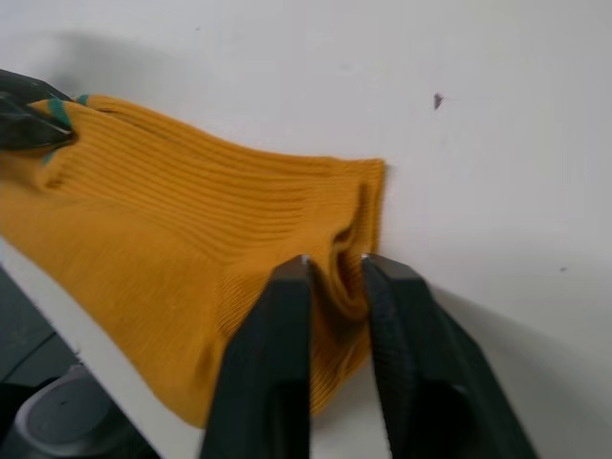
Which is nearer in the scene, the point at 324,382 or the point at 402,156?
the point at 324,382

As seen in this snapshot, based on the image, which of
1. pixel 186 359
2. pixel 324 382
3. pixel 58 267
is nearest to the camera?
pixel 324 382

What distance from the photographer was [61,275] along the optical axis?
0.154 meters

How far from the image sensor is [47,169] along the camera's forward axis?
18.5 centimetres

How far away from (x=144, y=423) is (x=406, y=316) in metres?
0.115

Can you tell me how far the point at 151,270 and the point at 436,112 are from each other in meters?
0.118

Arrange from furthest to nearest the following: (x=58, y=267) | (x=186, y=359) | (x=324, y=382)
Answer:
(x=58, y=267), (x=186, y=359), (x=324, y=382)

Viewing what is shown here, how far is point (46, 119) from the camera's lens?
0.184m

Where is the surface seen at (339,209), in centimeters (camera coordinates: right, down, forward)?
(1.1, -0.6, 11.8)

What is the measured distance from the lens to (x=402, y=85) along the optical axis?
0.145 metres

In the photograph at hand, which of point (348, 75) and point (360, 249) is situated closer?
point (360, 249)

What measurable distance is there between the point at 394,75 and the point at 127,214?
0.406 ft

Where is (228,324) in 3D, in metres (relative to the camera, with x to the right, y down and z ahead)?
(-0.024, 0.029, 0.113)

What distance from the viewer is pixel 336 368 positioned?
0.094 metres

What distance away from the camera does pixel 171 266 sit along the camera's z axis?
135mm

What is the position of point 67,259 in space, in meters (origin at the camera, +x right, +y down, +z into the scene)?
(-0.099, 0.013, 0.155)

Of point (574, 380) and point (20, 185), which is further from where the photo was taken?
point (20, 185)

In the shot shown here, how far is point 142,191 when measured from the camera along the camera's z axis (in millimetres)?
165

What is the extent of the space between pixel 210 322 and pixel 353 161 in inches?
2.80

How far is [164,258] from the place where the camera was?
0.449 ft

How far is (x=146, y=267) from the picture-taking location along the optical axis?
13.8 centimetres

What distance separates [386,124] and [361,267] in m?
0.067
